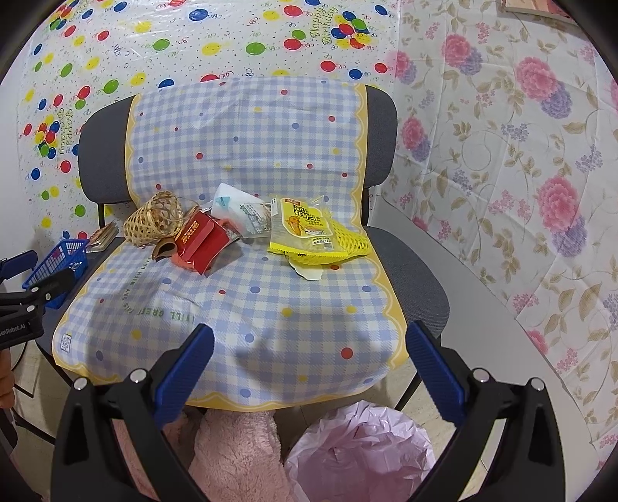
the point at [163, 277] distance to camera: 0.322 metres
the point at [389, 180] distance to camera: 0.794 metres
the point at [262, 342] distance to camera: 0.275 metres
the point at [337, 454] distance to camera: 0.388 metres
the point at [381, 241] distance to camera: 0.489 metres
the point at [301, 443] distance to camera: 0.314 metres
